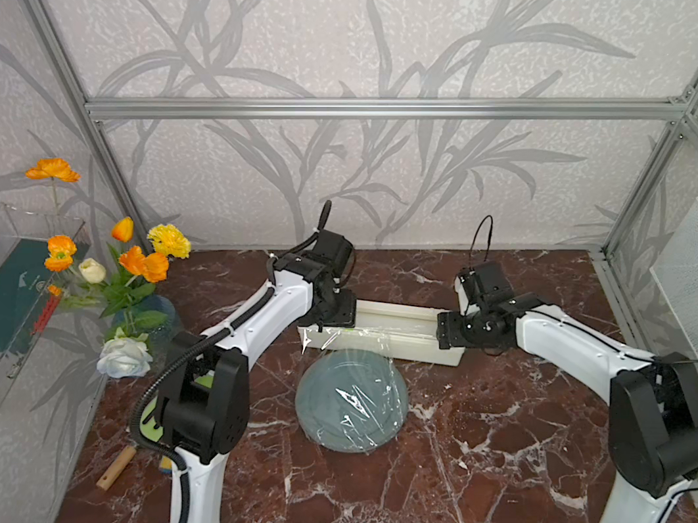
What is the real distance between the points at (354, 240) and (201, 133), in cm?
44.5
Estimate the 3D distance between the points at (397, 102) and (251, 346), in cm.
63.0
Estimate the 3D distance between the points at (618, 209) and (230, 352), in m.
1.045
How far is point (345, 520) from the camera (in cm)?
82.2
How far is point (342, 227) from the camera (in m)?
1.221
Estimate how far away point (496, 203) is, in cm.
117.9
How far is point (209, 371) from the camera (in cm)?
58.2
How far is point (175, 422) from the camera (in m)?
0.553
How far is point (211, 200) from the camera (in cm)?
115.7
